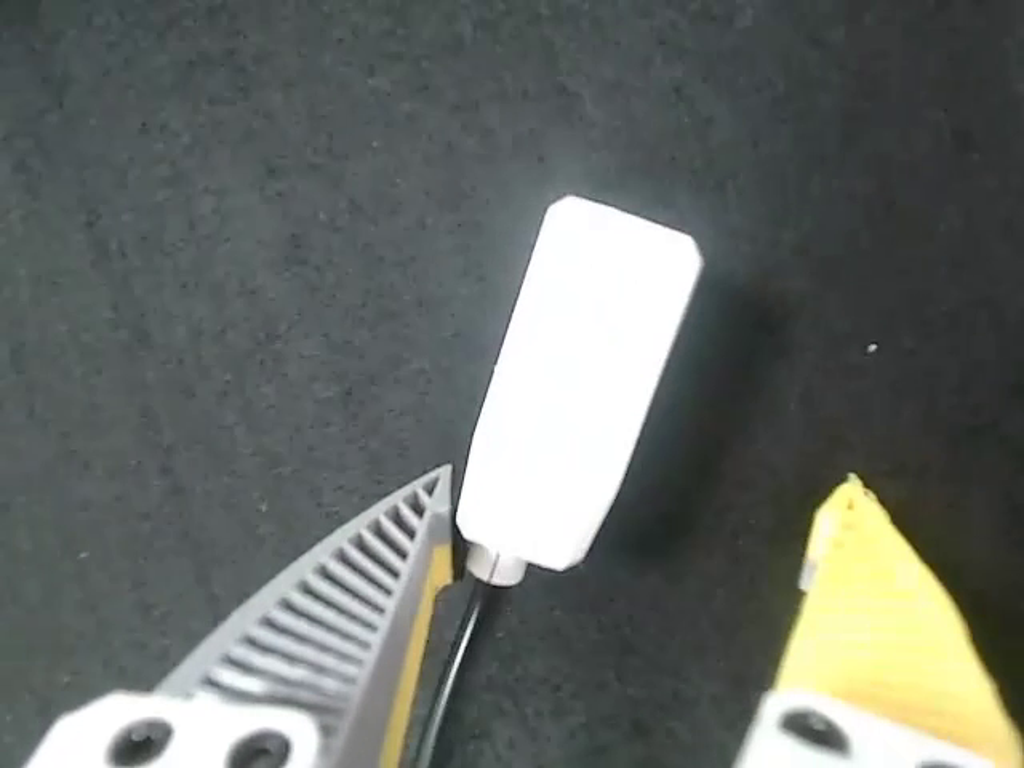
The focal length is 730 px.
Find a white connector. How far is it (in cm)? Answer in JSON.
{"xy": [610, 280], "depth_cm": 9.9}
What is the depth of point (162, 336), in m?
0.133
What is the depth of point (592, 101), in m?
0.116
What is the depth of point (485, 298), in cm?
12.1
